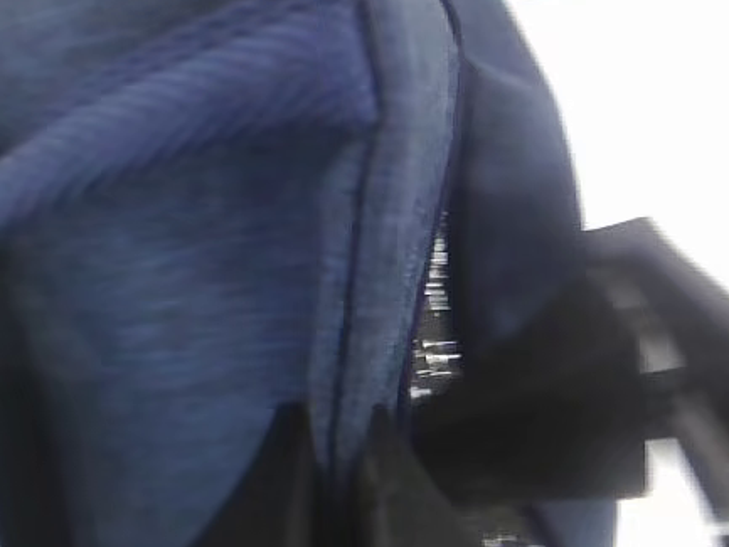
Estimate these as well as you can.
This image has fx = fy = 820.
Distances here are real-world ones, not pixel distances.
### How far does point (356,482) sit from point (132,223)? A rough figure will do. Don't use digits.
Five centimetres.

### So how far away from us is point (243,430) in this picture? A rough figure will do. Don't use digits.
Eleven centimetres.

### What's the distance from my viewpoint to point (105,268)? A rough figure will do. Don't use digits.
Eleven centimetres.

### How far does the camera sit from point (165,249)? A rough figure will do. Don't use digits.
Eleven centimetres.

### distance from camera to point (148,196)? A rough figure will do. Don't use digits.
Eleven centimetres.

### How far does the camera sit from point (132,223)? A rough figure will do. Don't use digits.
Eleven centimetres.

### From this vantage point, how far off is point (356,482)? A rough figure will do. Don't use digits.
Ten centimetres.

